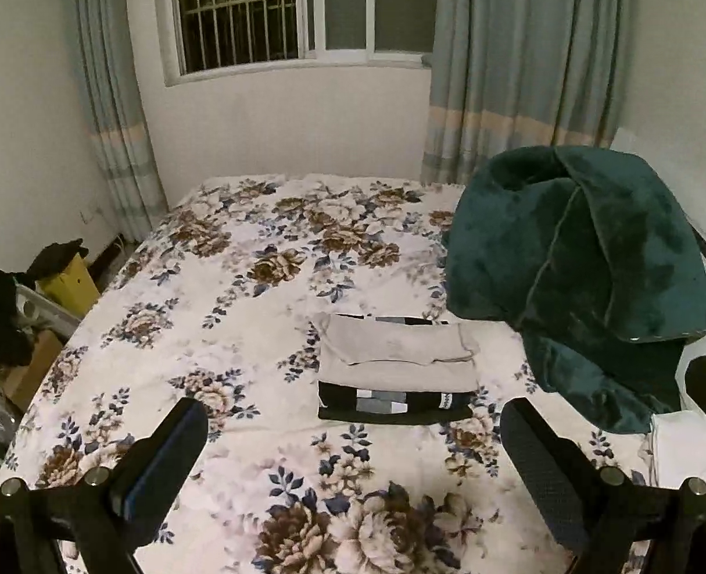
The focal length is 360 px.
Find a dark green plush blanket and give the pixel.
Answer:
(582, 273)

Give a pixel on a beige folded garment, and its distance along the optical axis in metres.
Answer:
(399, 357), 0.522 metres

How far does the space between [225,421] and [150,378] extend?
0.580 feet

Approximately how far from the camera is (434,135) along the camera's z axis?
3.608ft

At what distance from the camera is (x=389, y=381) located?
48.7cm

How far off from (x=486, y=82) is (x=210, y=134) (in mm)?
1037

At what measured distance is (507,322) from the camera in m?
0.641

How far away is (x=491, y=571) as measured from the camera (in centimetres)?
32.0

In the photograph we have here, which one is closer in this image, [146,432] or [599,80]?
[146,432]

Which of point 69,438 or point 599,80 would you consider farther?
point 599,80

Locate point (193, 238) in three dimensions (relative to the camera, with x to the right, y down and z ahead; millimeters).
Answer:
(-415, -129, 871)

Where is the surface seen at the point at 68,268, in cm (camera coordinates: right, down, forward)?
(-102.9, -7.5, 100.4)

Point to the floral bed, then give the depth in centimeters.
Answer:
(245, 307), 68.2 centimeters

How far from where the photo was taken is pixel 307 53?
42.04 inches

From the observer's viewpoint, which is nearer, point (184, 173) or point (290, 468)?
point (290, 468)

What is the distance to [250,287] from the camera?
2.376ft

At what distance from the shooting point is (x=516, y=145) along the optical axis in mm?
1089

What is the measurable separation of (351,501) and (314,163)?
3.787 feet

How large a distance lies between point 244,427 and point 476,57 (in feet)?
3.826

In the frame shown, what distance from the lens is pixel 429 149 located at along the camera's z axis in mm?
1134
